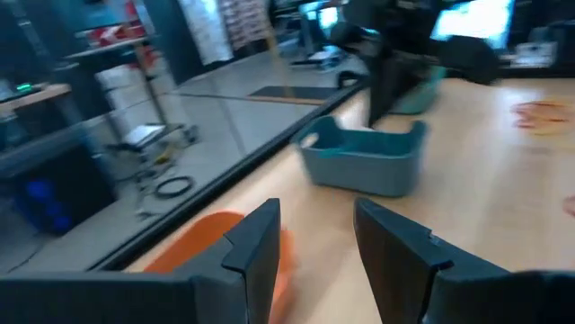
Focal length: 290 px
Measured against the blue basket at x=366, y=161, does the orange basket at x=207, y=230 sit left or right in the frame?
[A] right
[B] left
B
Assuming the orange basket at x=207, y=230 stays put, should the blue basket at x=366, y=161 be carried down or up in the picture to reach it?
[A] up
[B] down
B
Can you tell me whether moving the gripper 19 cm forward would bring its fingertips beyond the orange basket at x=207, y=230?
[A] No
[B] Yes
B
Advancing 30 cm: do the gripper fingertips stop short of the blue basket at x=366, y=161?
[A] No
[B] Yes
A
